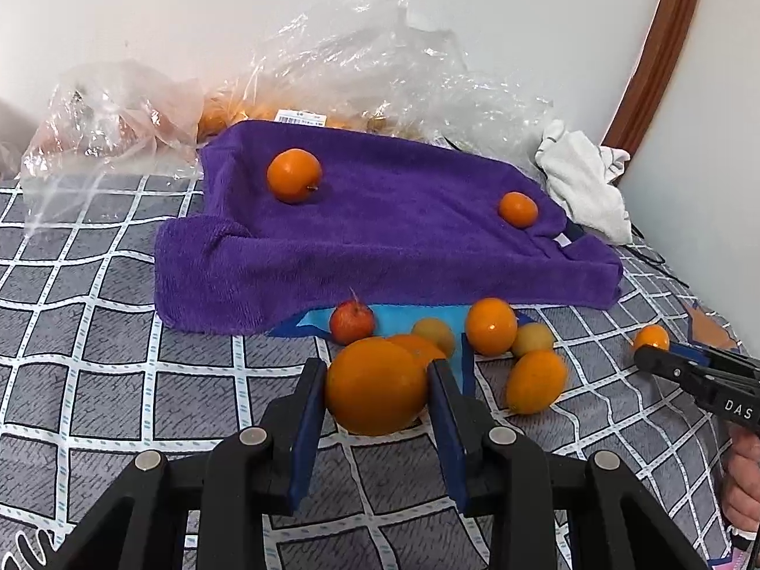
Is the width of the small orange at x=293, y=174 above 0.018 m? Yes
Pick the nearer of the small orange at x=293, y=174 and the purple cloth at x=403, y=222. The small orange is closest.
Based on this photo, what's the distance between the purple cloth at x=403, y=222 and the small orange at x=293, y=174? They're about 9.8 cm apart.
